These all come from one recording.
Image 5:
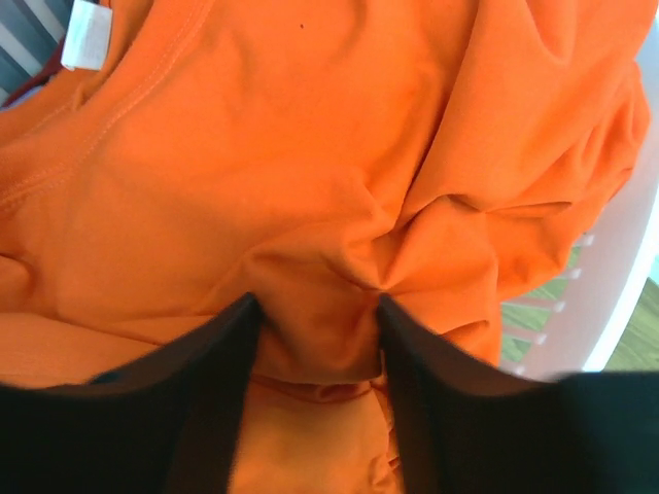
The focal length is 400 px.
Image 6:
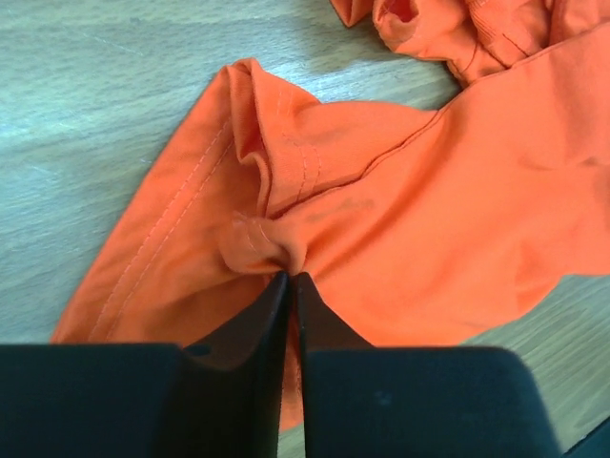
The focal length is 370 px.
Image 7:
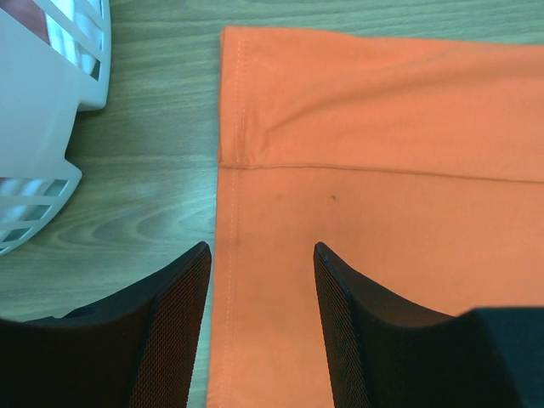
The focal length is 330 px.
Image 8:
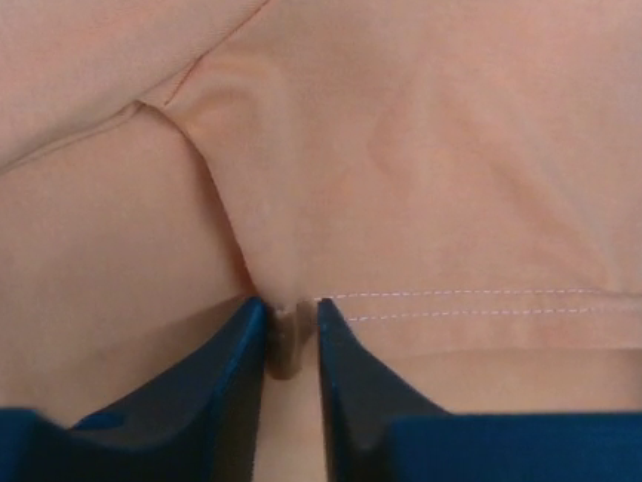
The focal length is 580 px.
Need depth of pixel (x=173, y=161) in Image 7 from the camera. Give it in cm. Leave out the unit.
25.5
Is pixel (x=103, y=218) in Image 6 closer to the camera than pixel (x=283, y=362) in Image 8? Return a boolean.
True
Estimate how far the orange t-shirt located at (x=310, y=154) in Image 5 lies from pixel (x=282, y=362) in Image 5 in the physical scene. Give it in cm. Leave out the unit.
8.0
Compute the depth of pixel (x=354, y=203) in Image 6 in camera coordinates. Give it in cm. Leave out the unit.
15.4
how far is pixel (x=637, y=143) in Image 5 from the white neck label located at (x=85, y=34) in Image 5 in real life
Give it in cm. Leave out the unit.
24.8
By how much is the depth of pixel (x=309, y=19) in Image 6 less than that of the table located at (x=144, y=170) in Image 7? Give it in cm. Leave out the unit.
10.7
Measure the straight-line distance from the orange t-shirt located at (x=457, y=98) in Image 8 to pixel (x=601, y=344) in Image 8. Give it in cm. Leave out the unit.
9.1
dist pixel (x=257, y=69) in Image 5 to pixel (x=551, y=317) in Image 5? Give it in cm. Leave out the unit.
19.6
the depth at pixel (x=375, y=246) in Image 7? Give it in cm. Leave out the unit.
25.2
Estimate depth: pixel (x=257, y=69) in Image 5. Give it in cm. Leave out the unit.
16.2
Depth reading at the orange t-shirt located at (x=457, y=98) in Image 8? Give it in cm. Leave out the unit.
16.1
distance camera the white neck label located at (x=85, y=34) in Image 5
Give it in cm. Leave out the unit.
16.4
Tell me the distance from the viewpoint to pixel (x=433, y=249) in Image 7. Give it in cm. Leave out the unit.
25.1
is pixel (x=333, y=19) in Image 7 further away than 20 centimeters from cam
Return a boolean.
True
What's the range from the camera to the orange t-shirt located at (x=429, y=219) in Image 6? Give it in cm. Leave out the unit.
17.1
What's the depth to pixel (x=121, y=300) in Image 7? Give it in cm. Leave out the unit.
8.4
